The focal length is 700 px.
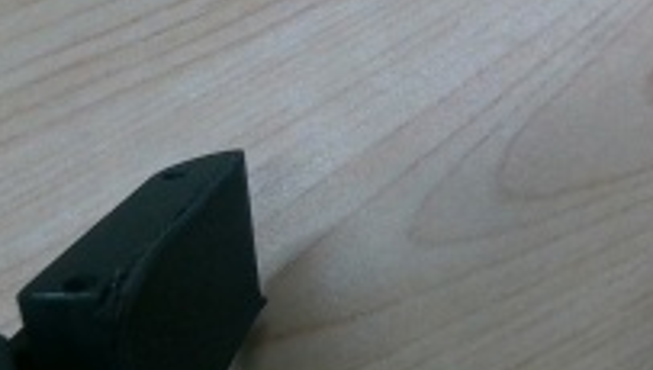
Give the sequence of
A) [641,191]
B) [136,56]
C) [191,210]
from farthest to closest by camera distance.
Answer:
[136,56] > [641,191] > [191,210]

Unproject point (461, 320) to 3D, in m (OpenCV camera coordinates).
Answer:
(0.020, 0.020, 0.100)

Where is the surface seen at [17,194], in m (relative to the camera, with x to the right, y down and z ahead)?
(-0.048, 0.002, 0.123)

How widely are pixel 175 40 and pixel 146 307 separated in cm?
7.1

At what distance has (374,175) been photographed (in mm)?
111

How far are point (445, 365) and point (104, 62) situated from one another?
0.256 ft

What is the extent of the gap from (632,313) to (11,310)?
9.3cm

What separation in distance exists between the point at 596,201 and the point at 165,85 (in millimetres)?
74

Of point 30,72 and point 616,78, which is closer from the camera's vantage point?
point 616,78

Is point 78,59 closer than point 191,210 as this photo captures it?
No

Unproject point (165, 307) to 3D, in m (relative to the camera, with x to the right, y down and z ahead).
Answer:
(-0.015, 0.012, 0.071)

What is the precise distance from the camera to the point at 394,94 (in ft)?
0.380

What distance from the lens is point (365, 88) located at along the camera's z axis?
0.385ft

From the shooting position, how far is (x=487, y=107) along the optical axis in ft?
0.365

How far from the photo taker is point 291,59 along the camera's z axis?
0.122 meters

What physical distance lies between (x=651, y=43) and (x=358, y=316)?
0.066m

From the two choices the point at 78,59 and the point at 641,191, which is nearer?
the point at 641,191

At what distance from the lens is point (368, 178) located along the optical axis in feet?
0.365

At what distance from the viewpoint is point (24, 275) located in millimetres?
117

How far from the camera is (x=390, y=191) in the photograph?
110 mm

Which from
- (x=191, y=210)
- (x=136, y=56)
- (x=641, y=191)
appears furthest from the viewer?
(x=136, y=56)

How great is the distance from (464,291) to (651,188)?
3.3 cm

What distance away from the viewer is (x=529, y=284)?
100mm
